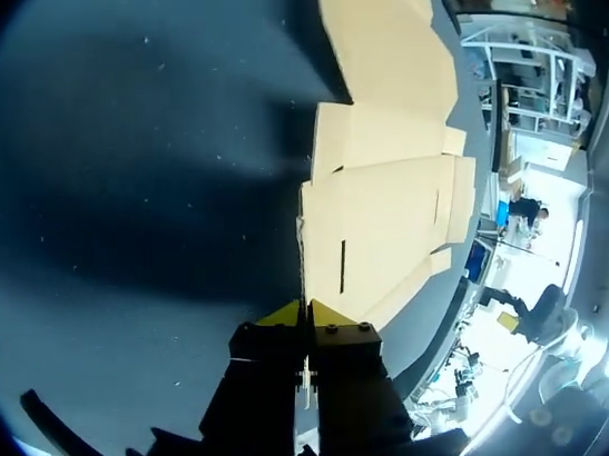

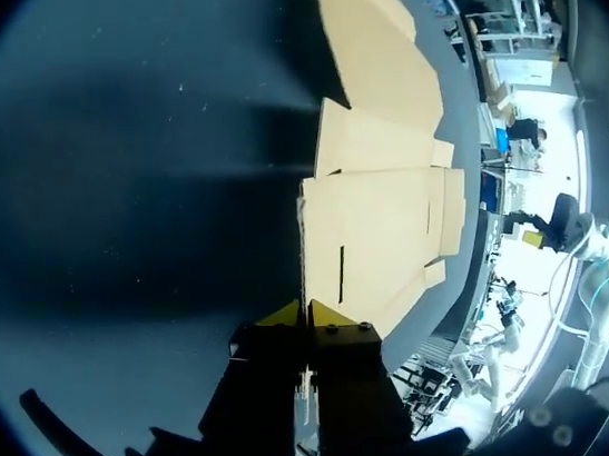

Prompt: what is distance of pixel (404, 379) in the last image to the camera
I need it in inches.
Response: 67.4

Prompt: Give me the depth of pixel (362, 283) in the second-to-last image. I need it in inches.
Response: 7.2

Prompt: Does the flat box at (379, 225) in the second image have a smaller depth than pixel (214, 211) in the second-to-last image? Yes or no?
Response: No

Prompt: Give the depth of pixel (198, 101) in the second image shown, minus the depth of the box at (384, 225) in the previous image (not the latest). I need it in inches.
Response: -3.6

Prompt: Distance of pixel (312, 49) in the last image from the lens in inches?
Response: 4.9

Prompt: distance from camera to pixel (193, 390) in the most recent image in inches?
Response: 4.2

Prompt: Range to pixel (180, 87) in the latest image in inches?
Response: 3.2

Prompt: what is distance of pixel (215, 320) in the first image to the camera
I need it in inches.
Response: 4.4

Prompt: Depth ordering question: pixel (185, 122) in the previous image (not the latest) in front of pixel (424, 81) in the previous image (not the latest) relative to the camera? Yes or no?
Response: Yes

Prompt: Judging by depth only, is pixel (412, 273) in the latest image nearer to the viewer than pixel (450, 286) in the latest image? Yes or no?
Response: Yes

